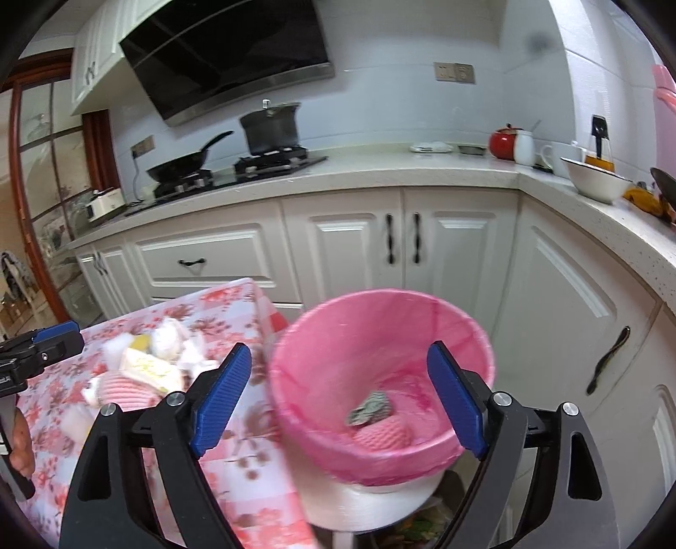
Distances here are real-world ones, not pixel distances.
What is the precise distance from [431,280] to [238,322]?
48.2 centimetres

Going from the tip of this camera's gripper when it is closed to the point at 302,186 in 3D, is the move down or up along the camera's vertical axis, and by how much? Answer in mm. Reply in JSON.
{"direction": "up", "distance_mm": 245}

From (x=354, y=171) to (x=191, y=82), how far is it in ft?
3.299

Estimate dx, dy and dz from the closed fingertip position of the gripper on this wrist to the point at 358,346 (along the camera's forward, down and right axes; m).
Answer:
(0.268, 0.069, 0.027)

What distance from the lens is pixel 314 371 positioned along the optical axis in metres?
0.344

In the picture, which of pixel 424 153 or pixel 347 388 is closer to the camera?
pixel 347 388

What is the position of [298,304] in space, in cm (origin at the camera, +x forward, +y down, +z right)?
(78.3, 7.8, -12.7)

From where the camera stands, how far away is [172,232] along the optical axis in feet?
2.381

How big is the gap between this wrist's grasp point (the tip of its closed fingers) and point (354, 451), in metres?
0.101

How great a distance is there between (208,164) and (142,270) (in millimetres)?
663

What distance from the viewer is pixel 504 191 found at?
49.3 centimetres

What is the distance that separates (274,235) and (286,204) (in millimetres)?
97

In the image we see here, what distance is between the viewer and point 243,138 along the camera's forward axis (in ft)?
3.536

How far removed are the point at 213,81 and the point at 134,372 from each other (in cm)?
118.1

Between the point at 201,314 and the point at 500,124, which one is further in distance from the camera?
the point at 500,124

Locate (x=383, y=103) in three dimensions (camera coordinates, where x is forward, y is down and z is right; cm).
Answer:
(90.1, -73.6, 18.2)

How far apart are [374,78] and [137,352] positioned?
3.871 feet

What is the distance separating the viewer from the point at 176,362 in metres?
0.311

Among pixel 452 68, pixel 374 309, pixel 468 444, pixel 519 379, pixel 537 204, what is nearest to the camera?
pixel 468 444

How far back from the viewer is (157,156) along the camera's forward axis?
1159mm

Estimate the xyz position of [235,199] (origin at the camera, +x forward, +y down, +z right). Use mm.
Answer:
(604, -201, -263)

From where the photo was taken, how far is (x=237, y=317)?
45.9 cm

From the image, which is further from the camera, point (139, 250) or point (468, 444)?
point (139, 250)

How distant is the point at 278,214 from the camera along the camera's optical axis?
2.088ft

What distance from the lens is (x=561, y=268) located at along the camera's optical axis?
1.153ft

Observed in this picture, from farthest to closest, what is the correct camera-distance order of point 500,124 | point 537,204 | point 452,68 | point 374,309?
1. point 500,124
2. point 452,68
3. point 537,204
4. point 374,309

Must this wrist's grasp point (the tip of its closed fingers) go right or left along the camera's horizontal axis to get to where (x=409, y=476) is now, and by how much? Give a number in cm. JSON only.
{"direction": "right", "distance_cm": 6.4}
